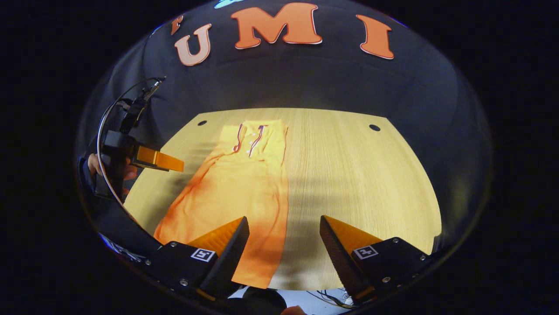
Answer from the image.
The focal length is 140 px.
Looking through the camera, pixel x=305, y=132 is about 18.8 in away.
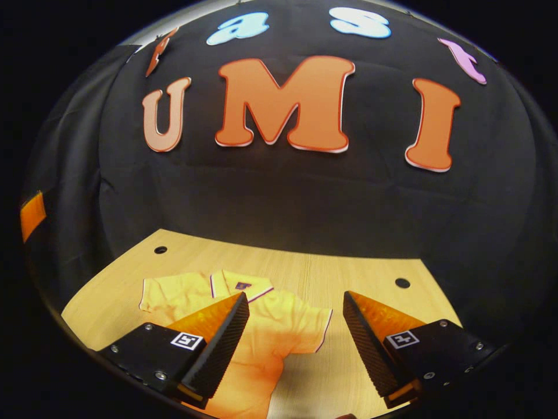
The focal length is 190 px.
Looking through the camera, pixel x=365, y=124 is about 14.5 in away.
